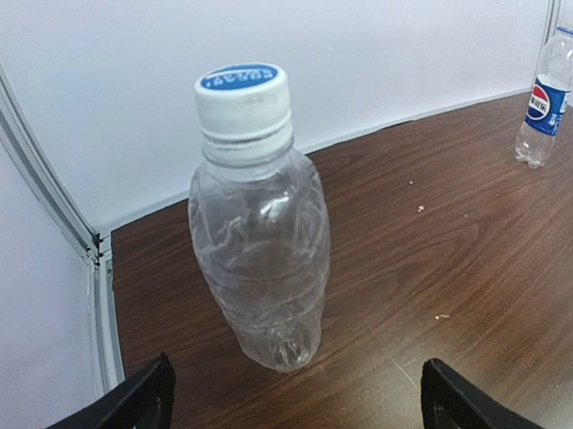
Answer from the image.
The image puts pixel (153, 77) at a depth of 30.0 cm.
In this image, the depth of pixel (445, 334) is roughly 22.5 cm.
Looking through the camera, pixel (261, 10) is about 30.3 cm away.
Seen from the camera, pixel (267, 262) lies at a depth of 11.1 cm.
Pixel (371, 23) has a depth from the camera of 37.1 cm.
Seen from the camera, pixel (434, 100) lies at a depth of 52.4 cm.
